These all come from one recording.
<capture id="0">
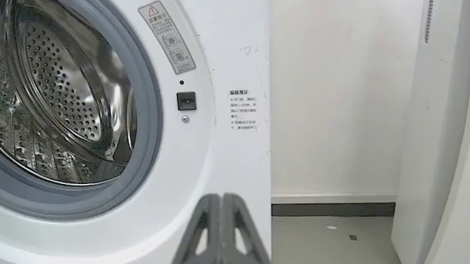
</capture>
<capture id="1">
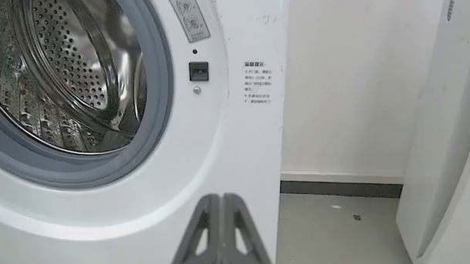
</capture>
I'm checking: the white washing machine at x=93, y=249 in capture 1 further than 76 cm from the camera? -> no
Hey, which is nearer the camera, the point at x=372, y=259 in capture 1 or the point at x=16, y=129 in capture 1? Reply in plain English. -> Of the point at x=372, y=259 in capture 1 and the point at x=16, y=129 in capture 1, the one in front from the camera's view is the point at x=16, y=129 in capture 1.
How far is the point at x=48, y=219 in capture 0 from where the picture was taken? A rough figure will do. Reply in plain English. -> The range from the camera to the point at x=48, y=219 in capture 0 is 52 cm.
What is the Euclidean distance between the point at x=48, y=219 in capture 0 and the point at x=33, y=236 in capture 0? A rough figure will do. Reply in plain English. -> The Euclidean distance from the point at x=48, y=219 in capture 0 to the point at x=33, y=236 in capture 0 measures 4 cm.
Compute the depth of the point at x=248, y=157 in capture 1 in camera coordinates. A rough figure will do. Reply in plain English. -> The camera sees the point at x=248, y=157 in capture 1 at a depth of 46 cm.
